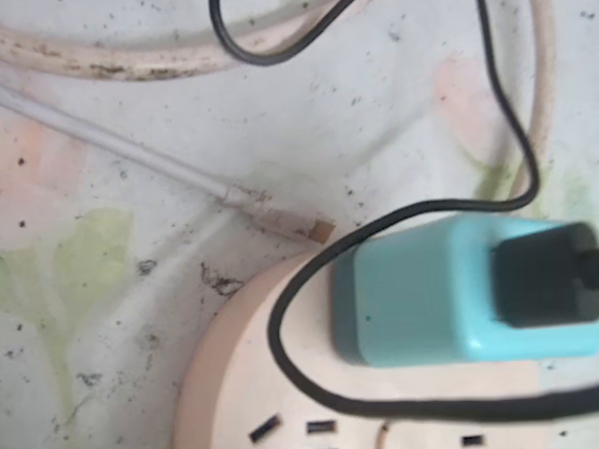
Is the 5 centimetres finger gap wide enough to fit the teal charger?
Yep
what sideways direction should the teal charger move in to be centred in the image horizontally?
Left
